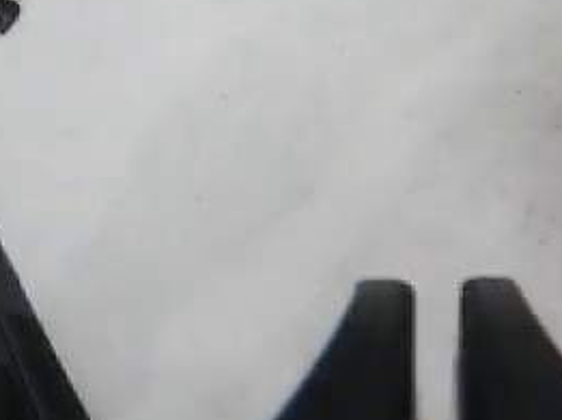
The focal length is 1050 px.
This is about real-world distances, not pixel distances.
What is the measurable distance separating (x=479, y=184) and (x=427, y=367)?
0.071m

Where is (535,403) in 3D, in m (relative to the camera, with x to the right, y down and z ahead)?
(0.021, 0.016, 0.089)

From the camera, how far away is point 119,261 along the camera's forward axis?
54.9 centimetres

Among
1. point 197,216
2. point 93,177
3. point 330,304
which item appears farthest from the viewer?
point 93,177

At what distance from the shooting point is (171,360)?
49.5 cm

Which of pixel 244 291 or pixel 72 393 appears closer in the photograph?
pixel 244 291

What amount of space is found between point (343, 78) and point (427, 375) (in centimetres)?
15.3

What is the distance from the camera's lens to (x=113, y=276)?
0.548 m

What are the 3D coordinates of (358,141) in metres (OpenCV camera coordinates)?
(0.033, -0.030, 0.463)

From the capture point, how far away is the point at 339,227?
45.2cm

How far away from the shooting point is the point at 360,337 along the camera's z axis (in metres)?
0.102

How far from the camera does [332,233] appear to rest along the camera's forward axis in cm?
45.4

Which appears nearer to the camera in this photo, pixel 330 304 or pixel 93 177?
pixel 330 304

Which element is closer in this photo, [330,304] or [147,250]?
[330,304]

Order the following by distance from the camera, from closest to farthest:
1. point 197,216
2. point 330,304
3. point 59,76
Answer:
point 330,304
point 197,216
point 59,76

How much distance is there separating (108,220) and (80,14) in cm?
17.1

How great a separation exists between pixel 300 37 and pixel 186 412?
179 millimetres

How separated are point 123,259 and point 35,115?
15.9cm

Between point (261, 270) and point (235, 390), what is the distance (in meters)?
0.051

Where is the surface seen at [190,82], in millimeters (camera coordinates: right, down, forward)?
(-48, -67, 566)

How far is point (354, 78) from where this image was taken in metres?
0.480

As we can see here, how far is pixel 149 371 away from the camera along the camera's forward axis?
1.650ft

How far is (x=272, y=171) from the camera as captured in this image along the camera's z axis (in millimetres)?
495
